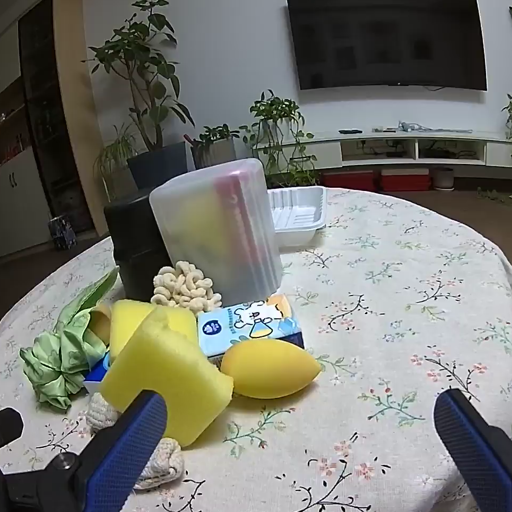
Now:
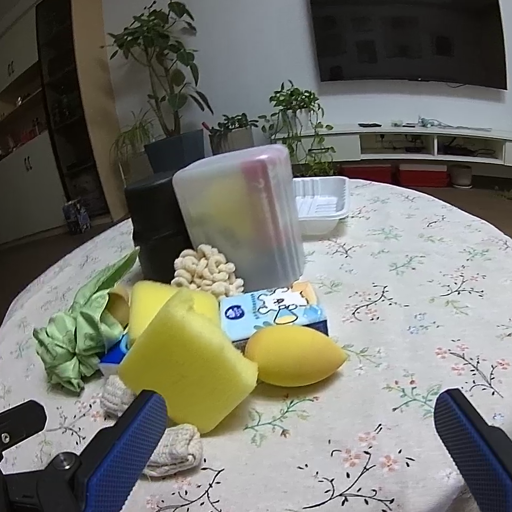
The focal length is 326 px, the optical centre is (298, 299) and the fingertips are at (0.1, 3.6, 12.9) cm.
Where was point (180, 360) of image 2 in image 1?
[157, 377]
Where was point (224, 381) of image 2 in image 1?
[200, 396]
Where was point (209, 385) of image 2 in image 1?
[186, 401]
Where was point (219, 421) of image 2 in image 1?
[198, 434]
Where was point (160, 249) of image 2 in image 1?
[141, 266]
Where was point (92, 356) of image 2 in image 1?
[77, 374]
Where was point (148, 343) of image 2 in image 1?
[126, 362]
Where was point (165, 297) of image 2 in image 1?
[141, 316]
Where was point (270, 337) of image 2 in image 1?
[245, 351]
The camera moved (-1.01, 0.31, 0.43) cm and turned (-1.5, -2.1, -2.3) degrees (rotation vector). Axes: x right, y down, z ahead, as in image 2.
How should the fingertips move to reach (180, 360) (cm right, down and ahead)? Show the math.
Match in image 1: (157, 377)
Lens distortion: too large to triangulate
Depth by eye ≈ 15.6 cm
Right of the camera ≈ -6.0 cm
Down from the camera ≈ 3.1 cm
From the fingertips = (right, down, depth) - fingertips = (-6.0, 3.1, 15.6) - (0.1, 3.6, 12.9) = (-6.1, -0.5, 2.7) cm
If I closed now, would that point be between the fingertips? no
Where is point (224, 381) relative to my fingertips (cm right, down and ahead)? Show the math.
Match in image 1: (200, 396)
Lens distortion: too large to triangulate
Depth by eye ≈ 16.3 cm
Right of the camera ≈ -3.9 cm
Down from the camera ≈ 4.3 cm
From the fingertips = (right, down, depth) - fingertips = (-3.9, 4.3, 16.3) - (0.1, 3.6, 12.9) = (-4.0, 0.7, 3.4) cm
If I closed now, would that point be between the fingertips? no
